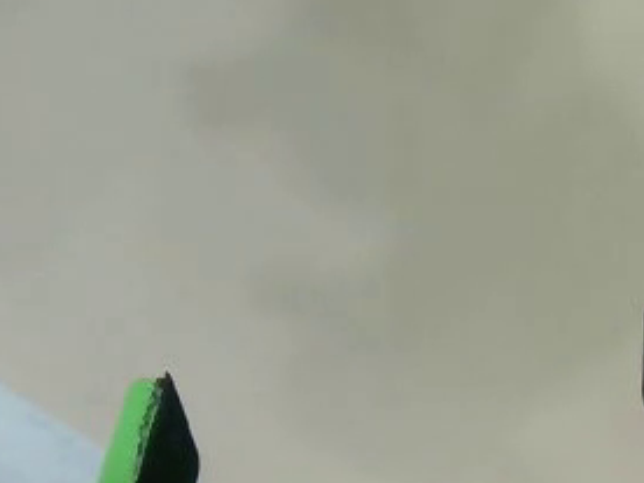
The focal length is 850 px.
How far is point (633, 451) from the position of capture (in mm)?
428

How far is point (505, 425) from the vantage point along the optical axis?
0.427 meters

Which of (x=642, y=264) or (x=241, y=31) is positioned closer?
(x=241, y=31)

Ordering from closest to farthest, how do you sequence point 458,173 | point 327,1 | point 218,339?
point 327,1, point 458,173, point 218,339

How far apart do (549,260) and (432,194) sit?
0.209 feet

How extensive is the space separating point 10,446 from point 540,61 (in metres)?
1.719

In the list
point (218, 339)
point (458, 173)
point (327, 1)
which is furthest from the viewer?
point (218, 339)

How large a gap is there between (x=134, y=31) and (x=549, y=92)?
17.9cm

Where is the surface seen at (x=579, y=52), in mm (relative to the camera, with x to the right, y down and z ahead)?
(108, -76, 335)

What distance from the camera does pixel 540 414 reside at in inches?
16.60

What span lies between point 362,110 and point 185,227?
0.331 ft

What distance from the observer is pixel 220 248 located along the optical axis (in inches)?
15.56

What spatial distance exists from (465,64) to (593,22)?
57 mm

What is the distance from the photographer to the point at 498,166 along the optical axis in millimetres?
363

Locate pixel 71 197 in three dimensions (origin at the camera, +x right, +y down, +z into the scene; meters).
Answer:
(-0.119, -0.020, 0.391)

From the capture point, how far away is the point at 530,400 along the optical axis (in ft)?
1.372

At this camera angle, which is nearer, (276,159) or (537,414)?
(276,159)

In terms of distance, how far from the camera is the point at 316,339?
414 mm

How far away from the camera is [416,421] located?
0.431 m

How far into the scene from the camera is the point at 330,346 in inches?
16.32

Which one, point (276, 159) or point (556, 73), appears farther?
point (276, 159)

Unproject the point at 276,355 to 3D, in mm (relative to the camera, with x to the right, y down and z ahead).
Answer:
(-22, 57, 420)

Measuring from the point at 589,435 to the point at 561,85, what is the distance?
0.191m
